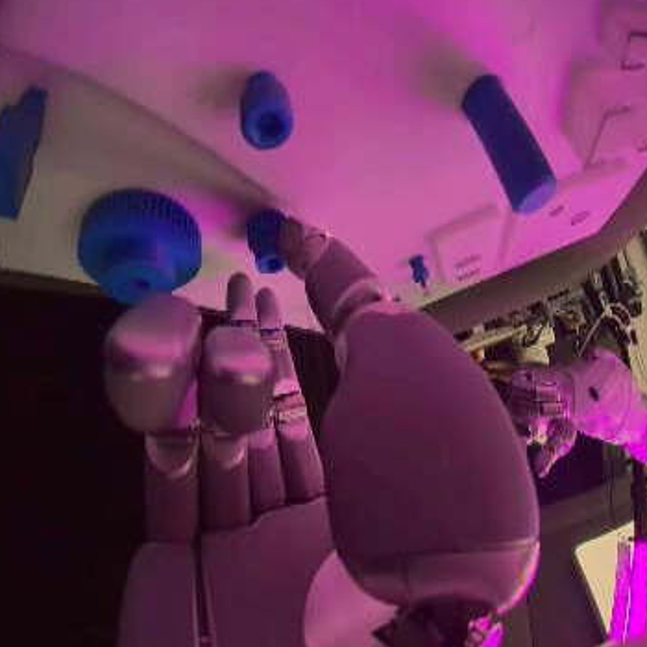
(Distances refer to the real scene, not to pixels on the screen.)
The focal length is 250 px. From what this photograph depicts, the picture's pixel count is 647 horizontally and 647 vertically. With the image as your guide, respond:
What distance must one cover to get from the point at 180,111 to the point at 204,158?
0.03 m

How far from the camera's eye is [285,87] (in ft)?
0.20

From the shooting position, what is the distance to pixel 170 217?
9.0 cm

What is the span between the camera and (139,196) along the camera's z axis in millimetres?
80

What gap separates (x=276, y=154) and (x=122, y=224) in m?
0.06

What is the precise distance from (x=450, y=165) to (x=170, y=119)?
111 mm

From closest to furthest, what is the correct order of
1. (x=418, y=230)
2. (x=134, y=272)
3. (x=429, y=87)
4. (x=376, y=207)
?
1. (x=429, y=87)
2. (x=134, y=272)
3. (x=376, y=207)
4. (x=418, y=230)

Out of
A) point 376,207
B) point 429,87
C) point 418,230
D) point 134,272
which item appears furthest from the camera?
point 418,230

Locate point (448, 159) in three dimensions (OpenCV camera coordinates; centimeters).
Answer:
(5.5, -6.0, 9.6)

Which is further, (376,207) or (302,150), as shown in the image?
(376,207)

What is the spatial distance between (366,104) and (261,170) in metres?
0.04

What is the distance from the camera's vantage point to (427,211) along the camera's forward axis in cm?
13.9

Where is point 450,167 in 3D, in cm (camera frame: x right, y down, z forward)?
(5.9, -6.0, 10.1)

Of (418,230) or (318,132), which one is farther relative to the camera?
(418,230)

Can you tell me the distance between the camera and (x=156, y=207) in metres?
0.08

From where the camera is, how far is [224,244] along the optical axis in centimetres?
12.8

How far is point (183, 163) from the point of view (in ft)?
0.26

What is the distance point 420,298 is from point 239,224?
0.23 meters

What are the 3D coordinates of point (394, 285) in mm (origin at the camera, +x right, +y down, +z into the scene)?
(70, -30, 240)

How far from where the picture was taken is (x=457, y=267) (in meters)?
0.21

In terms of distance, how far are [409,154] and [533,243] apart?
0.20m

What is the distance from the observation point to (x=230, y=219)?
0.11 m
